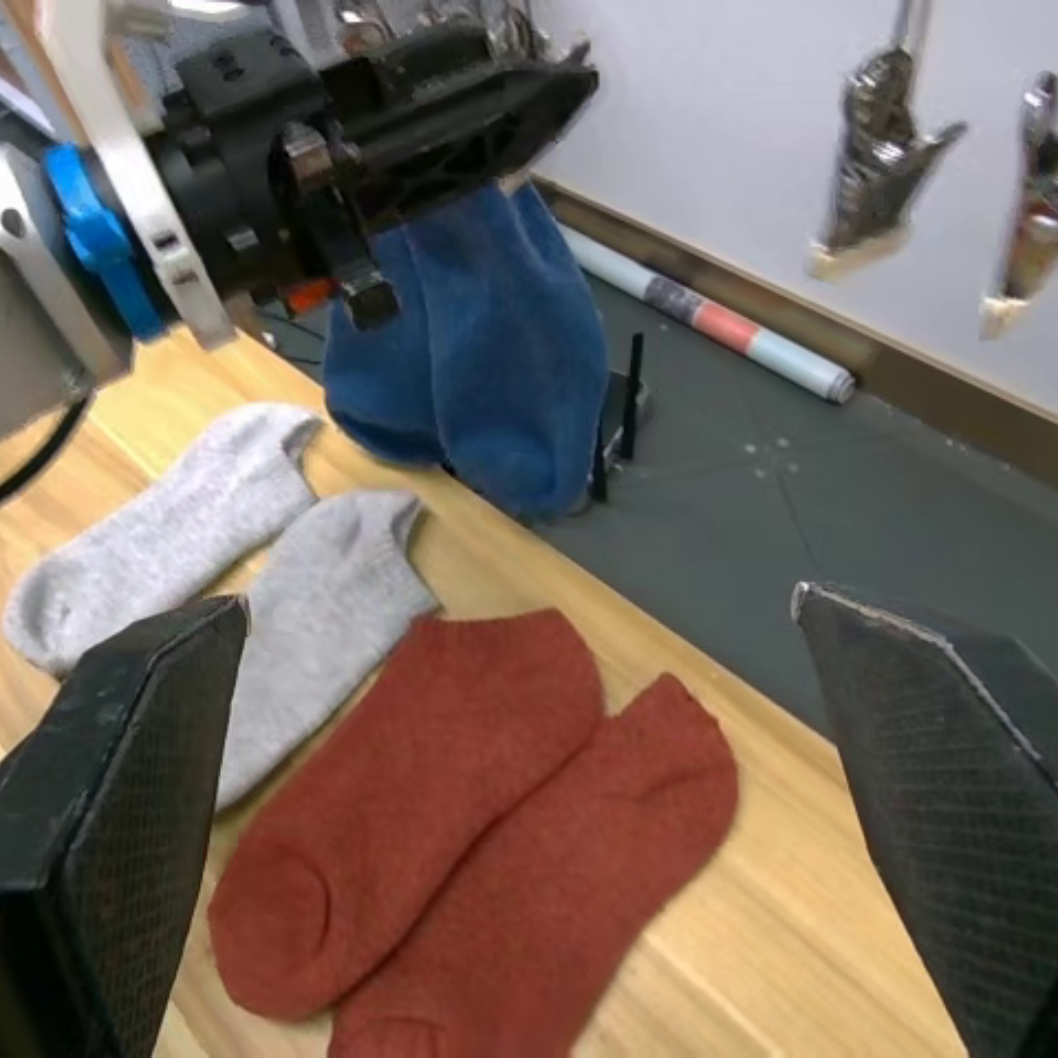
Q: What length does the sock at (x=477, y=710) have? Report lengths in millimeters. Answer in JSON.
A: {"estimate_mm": 190}
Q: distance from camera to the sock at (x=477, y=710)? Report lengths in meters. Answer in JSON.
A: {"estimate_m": 0.351}
